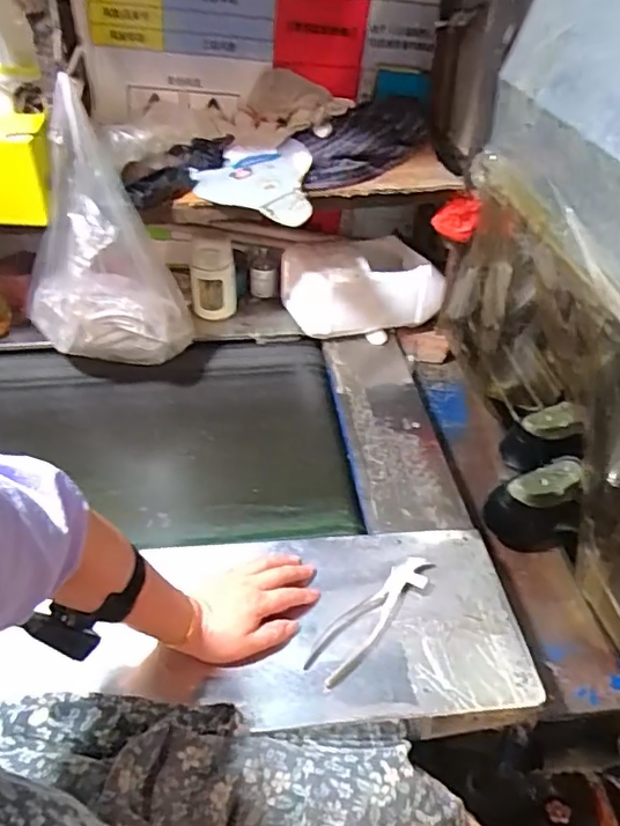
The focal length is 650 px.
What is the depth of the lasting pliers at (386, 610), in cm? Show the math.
Edges: (433, 565), (324, 685)
Physical size parallel to the image plane: about 17.8 cm
Apparent size = sqrt((433 - 324)^2 + (685 - 565)^2) = 162 px
Distance = focal length * physical size / apparent size = 650 * 17.8 / 162 = 71.4 cm
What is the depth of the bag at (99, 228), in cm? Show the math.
Edges: (56, 80), (190, 344)
Physical size parallel to the image plane: about 41.7 cm
Apparent size = sqrt((190 - 56)^2 + (344 - 80)^2) = 296 px
Distance = focal length * physical size / apparent size = 650 * 41.7 / 296 = 91.6 cm
